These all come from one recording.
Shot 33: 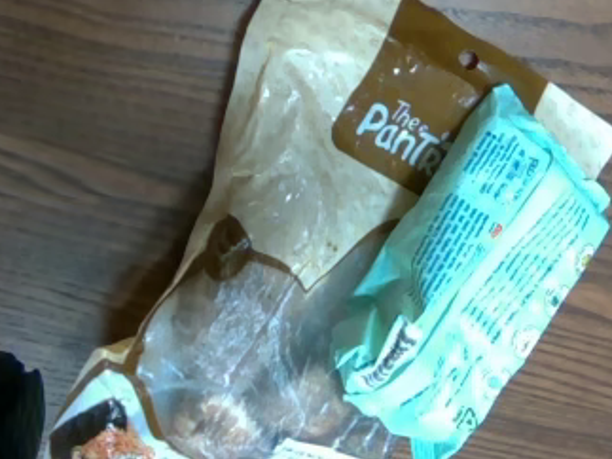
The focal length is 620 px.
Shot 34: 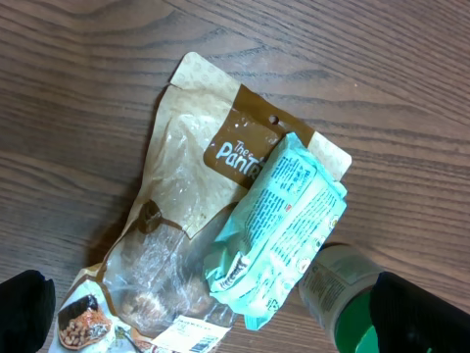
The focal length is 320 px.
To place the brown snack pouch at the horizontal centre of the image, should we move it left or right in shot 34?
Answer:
right
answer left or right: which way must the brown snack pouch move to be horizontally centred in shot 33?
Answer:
right
